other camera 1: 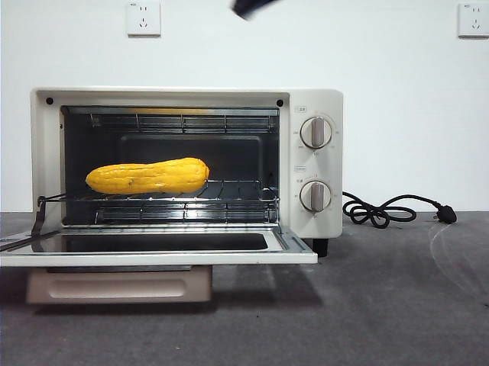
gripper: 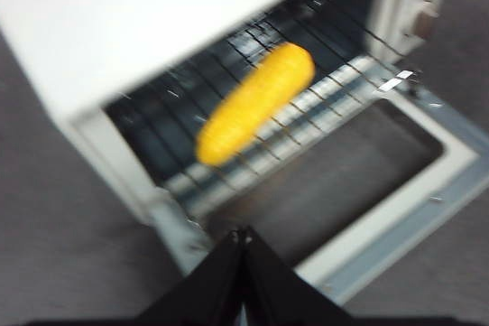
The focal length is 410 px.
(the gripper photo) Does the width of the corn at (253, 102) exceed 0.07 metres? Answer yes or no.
No
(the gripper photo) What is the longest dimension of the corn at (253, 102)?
Approximately 0.133 metres
